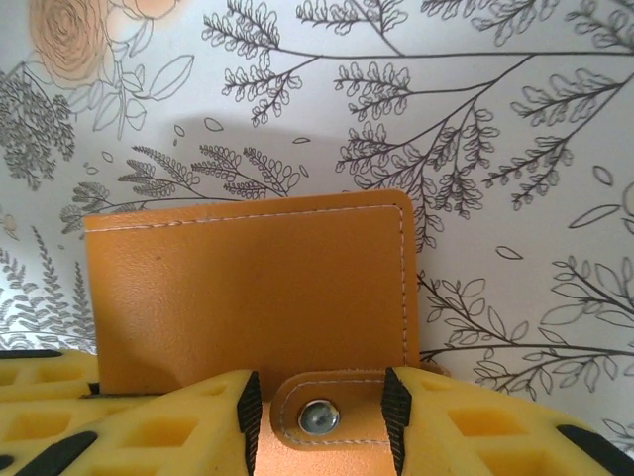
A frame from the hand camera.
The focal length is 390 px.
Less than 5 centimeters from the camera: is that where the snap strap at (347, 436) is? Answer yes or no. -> No
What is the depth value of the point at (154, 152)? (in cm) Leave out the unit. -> 12.5
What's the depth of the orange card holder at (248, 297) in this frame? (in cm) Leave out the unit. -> 9.3
